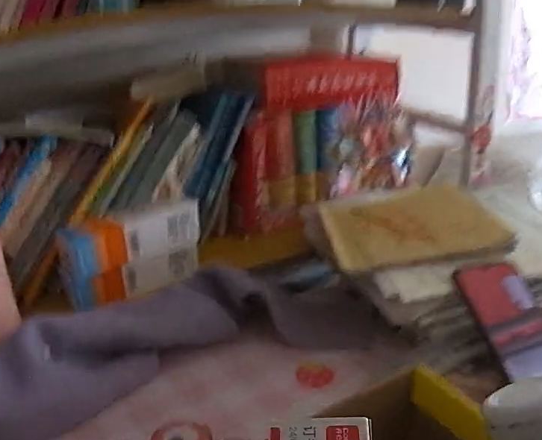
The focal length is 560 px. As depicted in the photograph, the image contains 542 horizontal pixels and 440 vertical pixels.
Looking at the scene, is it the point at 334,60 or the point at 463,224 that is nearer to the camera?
the point at 463,224

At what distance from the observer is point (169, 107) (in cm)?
61.7

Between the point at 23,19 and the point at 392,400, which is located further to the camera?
the point at 23,19

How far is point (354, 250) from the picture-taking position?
1.760 ft

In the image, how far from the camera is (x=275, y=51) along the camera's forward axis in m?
0.802

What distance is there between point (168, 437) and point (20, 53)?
40.2 cm

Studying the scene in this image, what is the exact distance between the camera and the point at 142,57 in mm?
699

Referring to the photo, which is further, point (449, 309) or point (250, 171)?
point (250, 171)

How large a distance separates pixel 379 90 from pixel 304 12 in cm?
23.6

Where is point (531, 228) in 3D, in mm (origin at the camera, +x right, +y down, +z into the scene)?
(295, 0, 593)

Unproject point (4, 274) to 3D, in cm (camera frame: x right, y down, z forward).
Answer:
(-25.6, 4.1, 49.1)

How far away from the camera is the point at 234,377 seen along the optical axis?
0.499 meters

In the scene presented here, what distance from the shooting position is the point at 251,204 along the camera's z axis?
0.680 meters

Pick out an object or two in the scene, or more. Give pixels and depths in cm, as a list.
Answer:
- bottle (537,430): 13.8 cm
- open yellow cardboard box (448,404): 29.4 cm

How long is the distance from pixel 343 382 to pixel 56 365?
25.6 cm

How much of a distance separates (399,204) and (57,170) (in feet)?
1.208

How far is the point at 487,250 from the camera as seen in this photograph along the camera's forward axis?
517 millimetres

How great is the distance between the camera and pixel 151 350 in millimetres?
502
